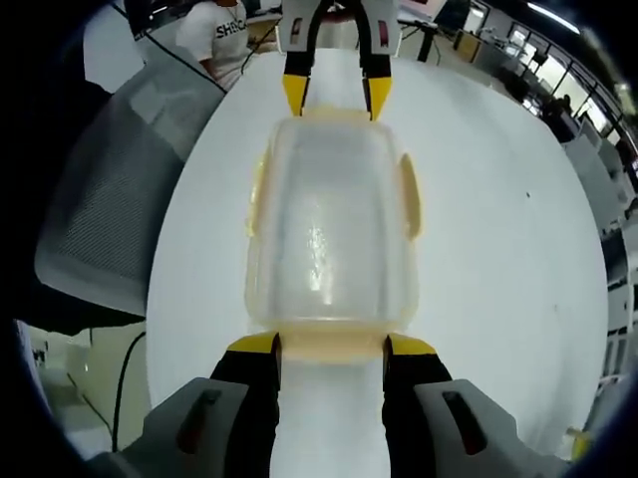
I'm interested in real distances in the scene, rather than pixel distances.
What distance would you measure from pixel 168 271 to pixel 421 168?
1.116ft

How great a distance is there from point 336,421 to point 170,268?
244 mm

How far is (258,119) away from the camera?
28.1 cm

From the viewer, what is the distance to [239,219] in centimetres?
21.9

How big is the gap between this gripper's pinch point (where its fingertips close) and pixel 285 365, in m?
0.09

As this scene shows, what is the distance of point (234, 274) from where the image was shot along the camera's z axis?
199 millimetres

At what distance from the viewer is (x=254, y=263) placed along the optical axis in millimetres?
189

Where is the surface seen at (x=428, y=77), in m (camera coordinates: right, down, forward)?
(0.260, -0.424, 0.369)

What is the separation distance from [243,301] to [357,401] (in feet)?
0.48

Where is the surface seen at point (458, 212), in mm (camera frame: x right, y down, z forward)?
(164, -38, 226)

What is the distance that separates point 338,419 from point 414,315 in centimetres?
12.8

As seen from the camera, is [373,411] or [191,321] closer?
[373,411]

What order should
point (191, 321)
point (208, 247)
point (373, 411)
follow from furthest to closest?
point (208, 247) > point (191, 321) > point (373, 411)

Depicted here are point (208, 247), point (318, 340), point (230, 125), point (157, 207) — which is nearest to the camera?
point (318, 340)

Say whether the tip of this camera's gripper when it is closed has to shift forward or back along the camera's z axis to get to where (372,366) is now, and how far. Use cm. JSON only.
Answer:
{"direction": "forward", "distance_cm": 4.2}

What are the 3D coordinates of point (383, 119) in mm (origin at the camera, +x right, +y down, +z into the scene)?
(88, -191, 281)

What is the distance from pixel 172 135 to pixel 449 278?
17.93 inches

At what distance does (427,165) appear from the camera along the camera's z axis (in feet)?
0.82

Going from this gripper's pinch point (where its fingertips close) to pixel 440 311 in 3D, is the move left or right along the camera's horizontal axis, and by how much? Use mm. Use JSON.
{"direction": "right", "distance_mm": 105}

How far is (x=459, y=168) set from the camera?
25.3cm

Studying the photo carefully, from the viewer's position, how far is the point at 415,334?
179 millimetres

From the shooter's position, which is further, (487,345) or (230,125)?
(230,125)

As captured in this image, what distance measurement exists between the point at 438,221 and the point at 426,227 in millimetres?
20

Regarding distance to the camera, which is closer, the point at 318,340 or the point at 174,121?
the point at 318,340

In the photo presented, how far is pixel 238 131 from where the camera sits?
0.890 ft

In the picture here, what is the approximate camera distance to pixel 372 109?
158mm

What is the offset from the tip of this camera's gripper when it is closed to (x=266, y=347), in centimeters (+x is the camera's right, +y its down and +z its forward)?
(-4.0, -0.5, -3.7)
